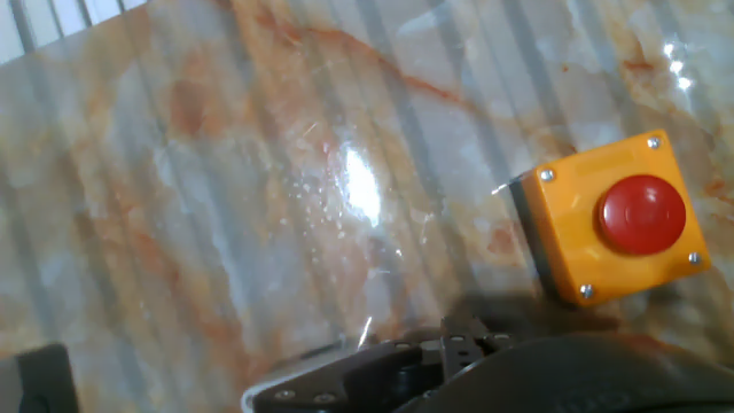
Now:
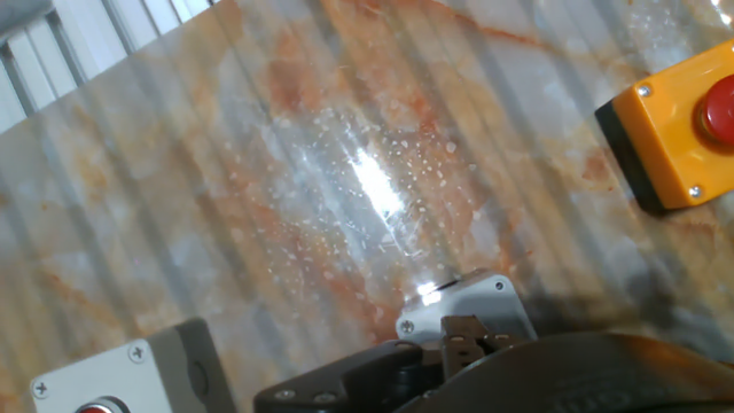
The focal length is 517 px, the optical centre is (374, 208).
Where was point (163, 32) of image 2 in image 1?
[66, 34]
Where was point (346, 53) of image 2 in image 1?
[258, 82]
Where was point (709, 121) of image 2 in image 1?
[605, 220]
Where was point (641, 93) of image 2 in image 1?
[543, 177]
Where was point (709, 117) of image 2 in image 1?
[605, 217]
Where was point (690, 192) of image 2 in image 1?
[582, 290]
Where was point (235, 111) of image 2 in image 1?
[130, 128]
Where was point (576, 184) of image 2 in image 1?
[479, 255]
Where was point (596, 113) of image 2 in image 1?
[511, 183]
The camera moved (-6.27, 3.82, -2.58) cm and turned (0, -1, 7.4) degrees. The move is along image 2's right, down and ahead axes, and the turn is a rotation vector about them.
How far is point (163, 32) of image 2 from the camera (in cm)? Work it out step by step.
In image 1: (66, 34)
Lens distortion: small
With the camera's turn undone = (66, 34) rotated by (0, 1, -7.4) degrees = (59, 76)
Disparity in x = 59 - 163 = -104 px
Pixels from centre = 59 - 374 = -315 px
Depth = (focal length * move right - pixels from centre * move ahead) / disparity = (517 * (-6.27) - (-315) * (-2.58)) / (-104) = (-3241.59 - 812.7) / (-104) = -4054.29 / (-104) = 39.0 cm
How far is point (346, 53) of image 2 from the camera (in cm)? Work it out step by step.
In image 1: (258, 82)
Lens distortion: small
With the camera's turn undone = (258, 82) rotated by (0, 1, -7.4) degrees = (252, 98)
Disparity in x = 252 - 346 = -94 px
Pixels from centre = 252 - 374 = -122 px
Depth = (focal length * move right - pixels from centre * move ahead) / disparity = (517 * (-6.27) - (-122) * (-2.58)) / (-94) = (-3241.59 - 314.76) / (-94) = -3556.35 / (-94) = 37.8 cm
